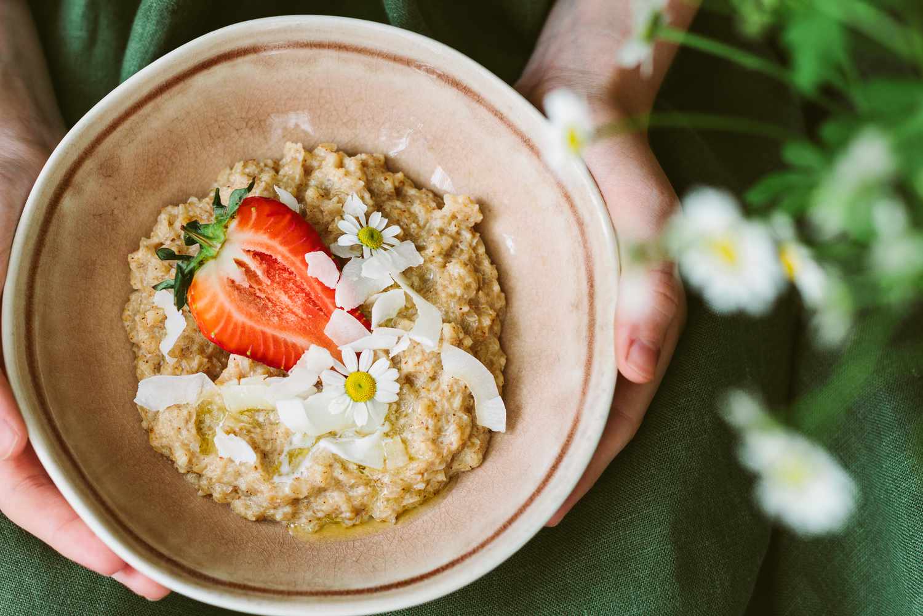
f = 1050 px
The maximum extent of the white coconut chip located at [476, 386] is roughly 0.03 m.
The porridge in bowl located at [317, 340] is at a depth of 0.32 m.
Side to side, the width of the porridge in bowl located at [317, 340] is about 0.11 m.
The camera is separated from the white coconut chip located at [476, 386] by 0.32 m.
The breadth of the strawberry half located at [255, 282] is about 0.04 m.
